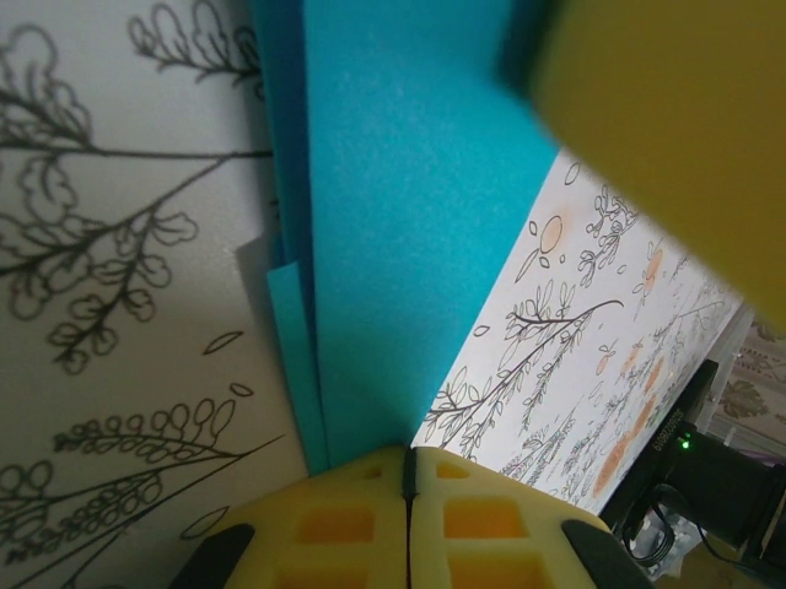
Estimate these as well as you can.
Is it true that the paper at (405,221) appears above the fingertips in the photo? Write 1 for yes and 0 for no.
1
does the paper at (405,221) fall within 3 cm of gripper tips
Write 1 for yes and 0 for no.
0
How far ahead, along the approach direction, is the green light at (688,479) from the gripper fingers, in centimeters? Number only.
17.7
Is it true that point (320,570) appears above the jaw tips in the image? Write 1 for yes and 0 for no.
0
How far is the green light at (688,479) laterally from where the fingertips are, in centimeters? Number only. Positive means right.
20.4
